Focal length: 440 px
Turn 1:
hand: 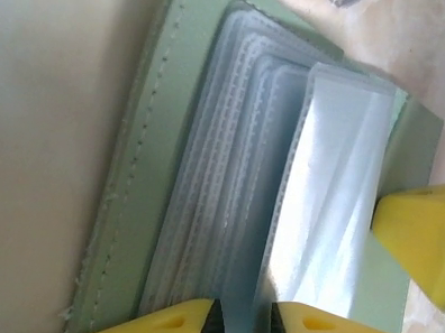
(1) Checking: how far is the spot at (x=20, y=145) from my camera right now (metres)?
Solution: 0.068 m
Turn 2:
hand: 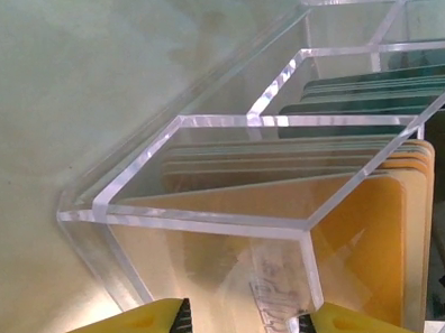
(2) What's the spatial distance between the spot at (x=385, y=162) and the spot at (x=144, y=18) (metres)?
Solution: 0.056 m
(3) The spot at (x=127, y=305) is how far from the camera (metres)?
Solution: 0.109 m
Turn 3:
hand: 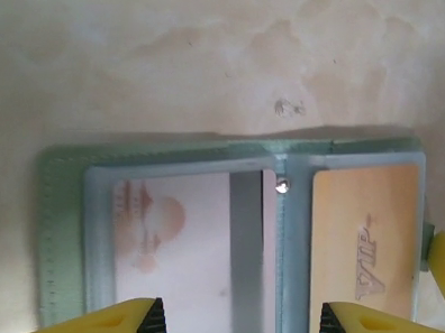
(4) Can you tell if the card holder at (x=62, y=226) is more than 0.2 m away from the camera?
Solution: no
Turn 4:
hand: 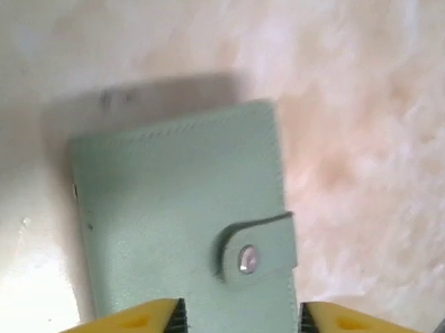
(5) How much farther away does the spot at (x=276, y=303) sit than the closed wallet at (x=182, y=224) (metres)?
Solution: 0.031 m
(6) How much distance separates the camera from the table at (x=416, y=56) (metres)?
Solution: 0.252 m
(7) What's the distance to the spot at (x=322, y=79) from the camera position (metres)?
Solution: 0.201 m
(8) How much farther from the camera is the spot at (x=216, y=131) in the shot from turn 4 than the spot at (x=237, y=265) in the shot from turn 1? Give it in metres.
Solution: 0.053 m
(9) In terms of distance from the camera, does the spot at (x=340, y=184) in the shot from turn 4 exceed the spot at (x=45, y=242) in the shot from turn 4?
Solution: yes
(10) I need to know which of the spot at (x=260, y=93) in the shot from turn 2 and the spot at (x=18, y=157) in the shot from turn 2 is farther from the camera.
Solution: the spot at (x=260, y=93) in the shot from turn 2
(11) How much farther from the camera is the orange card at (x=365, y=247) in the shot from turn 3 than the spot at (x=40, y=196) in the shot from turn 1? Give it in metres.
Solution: 0.094 m
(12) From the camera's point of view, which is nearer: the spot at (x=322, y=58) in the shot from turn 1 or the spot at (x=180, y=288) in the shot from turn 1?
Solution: the spot at (x=180, y=288) in the shot from turn 1
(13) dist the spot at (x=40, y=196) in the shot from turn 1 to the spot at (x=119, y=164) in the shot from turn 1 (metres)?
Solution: 0.014 m
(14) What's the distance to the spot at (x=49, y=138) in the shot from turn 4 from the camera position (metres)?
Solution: 0.128 m
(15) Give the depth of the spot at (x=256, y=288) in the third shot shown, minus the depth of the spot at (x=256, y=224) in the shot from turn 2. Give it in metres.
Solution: 0.076 m
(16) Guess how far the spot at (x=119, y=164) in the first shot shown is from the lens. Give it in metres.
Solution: 0.079 m
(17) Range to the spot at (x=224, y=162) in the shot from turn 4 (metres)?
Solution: 0.149 m
